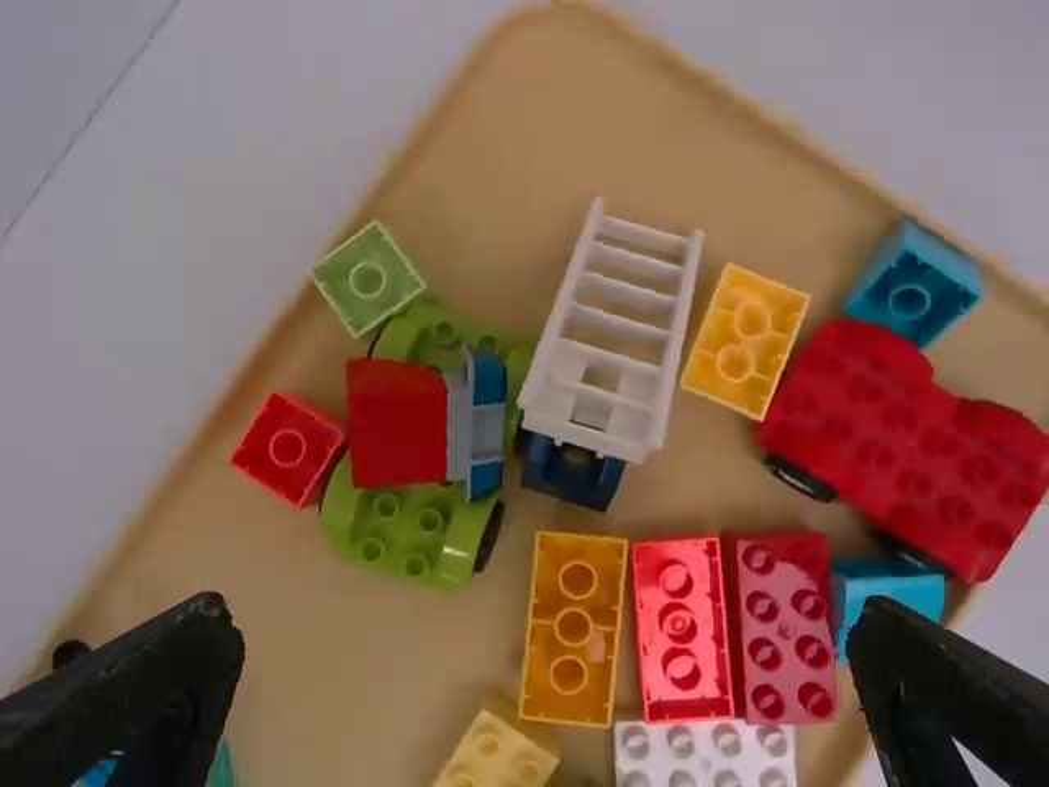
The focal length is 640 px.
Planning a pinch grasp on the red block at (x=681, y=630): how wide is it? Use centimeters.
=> 3.2 cm.
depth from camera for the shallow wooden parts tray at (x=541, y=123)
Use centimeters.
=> 25.6 cm.
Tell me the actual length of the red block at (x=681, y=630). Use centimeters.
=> 6.5 cm.
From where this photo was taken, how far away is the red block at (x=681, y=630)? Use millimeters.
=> 230 mm.
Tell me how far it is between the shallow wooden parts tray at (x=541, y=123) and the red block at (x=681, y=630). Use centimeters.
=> 20.2 cm.
